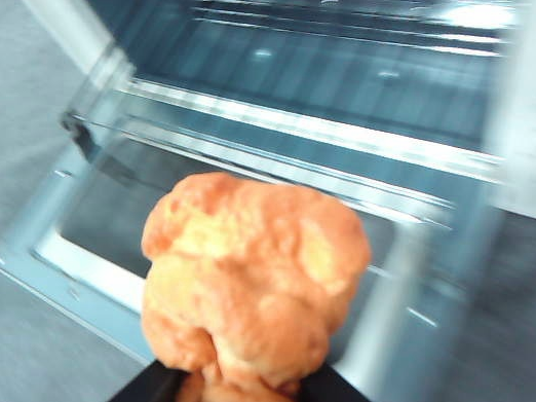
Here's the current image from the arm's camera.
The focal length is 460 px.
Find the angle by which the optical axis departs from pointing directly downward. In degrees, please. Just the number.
36
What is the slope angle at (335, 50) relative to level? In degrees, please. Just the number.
2
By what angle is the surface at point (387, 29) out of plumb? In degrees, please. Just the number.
53
